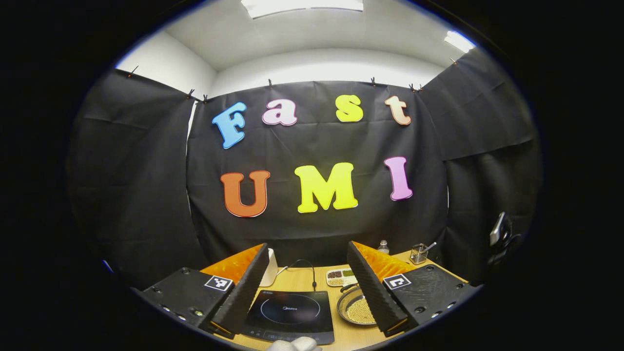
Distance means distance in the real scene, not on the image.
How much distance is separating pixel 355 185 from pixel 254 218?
1.990 ft

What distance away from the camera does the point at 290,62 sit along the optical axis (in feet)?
3.659

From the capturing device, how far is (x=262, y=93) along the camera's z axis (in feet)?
2.884

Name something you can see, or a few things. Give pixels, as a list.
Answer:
- flat black induction cooktop (289,315)
- light wooden table (348,337)

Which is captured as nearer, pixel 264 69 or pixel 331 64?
pixel 331 64

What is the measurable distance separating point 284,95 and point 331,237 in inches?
40.41

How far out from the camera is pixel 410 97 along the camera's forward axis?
33.96 inches

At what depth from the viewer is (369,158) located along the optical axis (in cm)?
85.2

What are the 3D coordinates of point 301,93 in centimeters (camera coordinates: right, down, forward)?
(-5.9, -62.6, 87.7)

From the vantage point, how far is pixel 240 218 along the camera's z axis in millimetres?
806

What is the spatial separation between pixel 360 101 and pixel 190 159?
122.7 centimetres

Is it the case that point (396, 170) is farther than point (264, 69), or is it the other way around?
point (264, 69)

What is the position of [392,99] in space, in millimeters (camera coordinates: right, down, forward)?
(575, -625, 856)

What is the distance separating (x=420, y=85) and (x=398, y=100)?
418 mm

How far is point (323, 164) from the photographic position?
84.9 cm

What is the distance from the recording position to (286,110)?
872 mm

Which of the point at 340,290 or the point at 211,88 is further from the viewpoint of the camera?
the point at 211,88

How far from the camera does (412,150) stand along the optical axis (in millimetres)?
834
